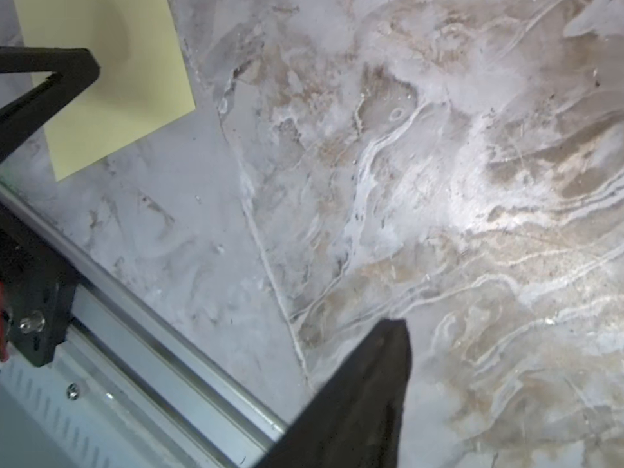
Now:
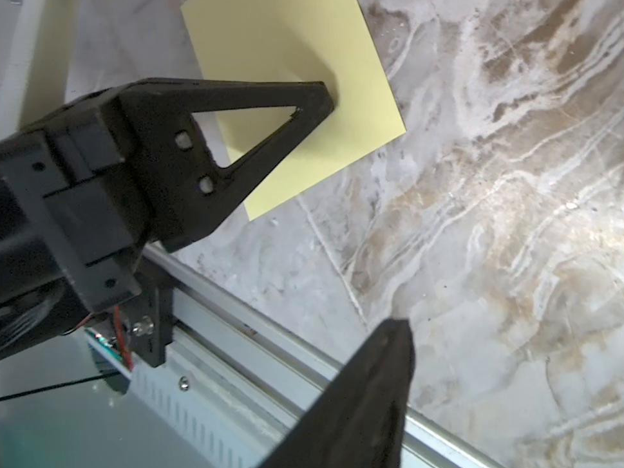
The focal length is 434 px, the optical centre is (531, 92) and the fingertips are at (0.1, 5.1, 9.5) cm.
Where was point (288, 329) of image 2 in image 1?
[214, 361]
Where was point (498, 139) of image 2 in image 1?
[488, 238]
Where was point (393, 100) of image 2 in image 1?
[384, 168]
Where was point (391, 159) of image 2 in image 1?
[370, 224]
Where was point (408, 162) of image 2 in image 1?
[388, 233]
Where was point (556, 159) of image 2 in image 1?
[542, 275]
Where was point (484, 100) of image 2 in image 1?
[482, 197]
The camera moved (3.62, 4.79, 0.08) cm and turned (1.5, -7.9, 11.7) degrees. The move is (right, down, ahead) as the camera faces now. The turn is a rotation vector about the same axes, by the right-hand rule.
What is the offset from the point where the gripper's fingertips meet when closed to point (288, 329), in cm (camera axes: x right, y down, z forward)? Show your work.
Match in image 1: (214, 361)
Lens distortion: small
With the camera's turn undone = (214, 361) rotated by (-1.5, 7.9, -11.7) degrees = (349, 405)
Parallax in y = 405 − 329 = 76 px
Pixels from centre = 405 − 92 = 313 px
Depth = (focal length × move down − pixels from centre × move ahead) / parallax = (434 × 4.79 − 313 × 0.08) / 76 = (2078.86 − 25.04) / 76 = 2053.82 / 76 = 27.0 cm
Right of the camera ≈ -15.1 cm
Down from the camera ≈ 13.7 cm
From the fingertips = (right, down, depth) − fingertips = (-15.1, 13.7, 27.0) − (0.1, 5.1, 9.5) = (-15.2, 8.6, 17.5) cm
Between the fingers? no
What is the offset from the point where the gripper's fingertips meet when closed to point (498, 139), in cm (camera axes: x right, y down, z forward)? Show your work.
Match in image 1: (488, 238)
Lens distortion: small
With the camera's turn undone = (488, 238) rotated by (-1.5, 7.9, -11.7) degrees = (579, 250)
Parallax in y = 250 − 139 = 111 px
Pixels from centre = 250 − 92 = 158 px
Depth = (focal length × move down − pixels from centre × move ahead) / parallax = (434 × 4.79 − 158 × 0.08) / 111 = (2078.86 − 12.64) / 111 = 2066.22 / 111 = 18.6 cm
Right of the camera = (x − centre x) × depth / focal length = (498 − 531) × 18.6 / 434 = -1.4 cm
Down from the camera = (y − centre y) × depth / focal length = (139 − 92) × 18.6 / 434 = 2.0 cm
From the fingertips = (right, down, depth) − fingertips = (-1.4, 2.0, 18.6) − (0.1, 5.1, 9.5) = (-1.5, -3.1, 9.1) cm
Between the fingers? no
